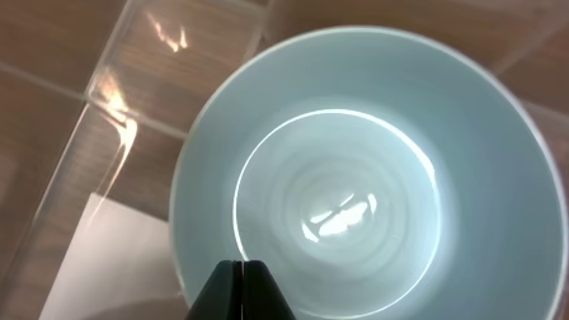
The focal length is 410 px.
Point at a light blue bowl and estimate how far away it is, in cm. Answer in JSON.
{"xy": [367, 174], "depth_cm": 17.8}
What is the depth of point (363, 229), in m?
0.178
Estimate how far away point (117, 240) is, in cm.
19.8
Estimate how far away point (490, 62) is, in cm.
20.5
